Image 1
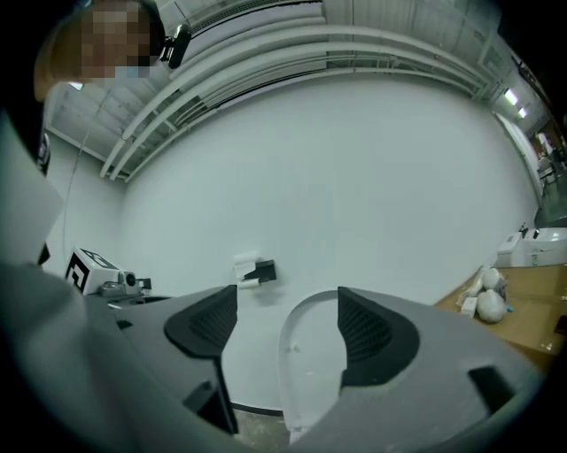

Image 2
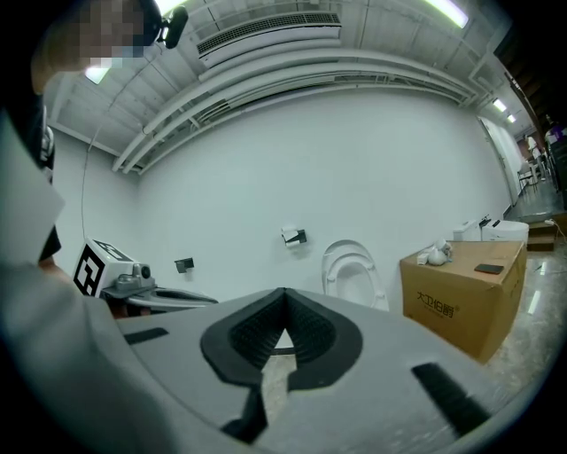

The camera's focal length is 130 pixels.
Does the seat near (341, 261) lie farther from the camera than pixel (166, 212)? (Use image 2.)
no
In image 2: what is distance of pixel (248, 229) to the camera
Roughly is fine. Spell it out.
forty-four inches
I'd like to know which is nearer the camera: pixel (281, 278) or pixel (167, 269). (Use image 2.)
pixel (281, 278)
